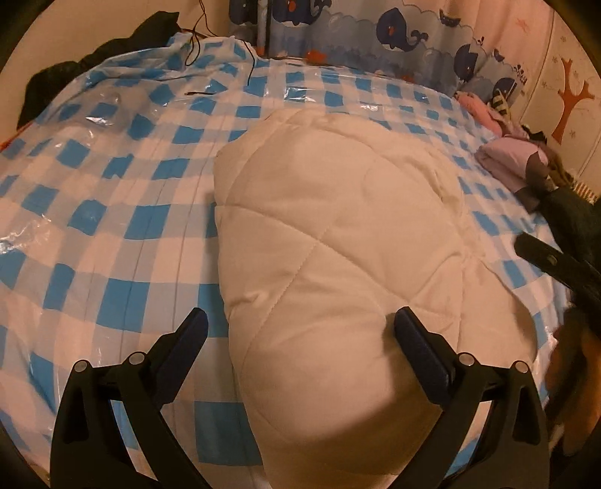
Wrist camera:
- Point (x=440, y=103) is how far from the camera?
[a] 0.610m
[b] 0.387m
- a
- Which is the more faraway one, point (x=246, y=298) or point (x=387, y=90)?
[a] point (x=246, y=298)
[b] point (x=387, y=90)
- b
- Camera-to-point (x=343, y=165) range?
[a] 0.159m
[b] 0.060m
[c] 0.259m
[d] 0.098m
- a
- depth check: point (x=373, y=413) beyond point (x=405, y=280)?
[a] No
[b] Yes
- a
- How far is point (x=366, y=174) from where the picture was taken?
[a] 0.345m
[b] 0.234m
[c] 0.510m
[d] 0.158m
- d
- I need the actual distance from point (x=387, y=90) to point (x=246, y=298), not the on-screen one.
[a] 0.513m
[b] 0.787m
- b
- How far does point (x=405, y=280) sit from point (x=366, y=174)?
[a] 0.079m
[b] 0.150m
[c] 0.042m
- a
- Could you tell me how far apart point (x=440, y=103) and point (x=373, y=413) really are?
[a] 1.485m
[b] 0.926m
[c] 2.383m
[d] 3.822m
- b
